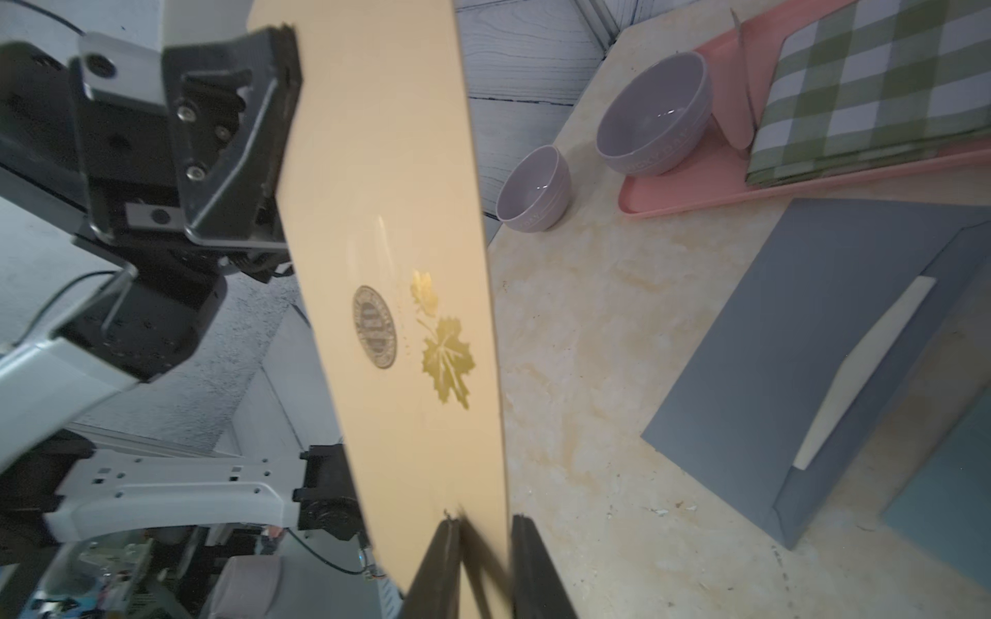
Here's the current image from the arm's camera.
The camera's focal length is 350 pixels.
Give the round wax seal's location relative to the fingertip point as (x, y, z) in millimetres; axes follow the camera with x right, y forward, z up. -36, 15, 51
From the gripper's fingertips, what is the position of the gold leaf emblem, in millimetres? Axes: x right, y forward, z up. -10, -10, 43
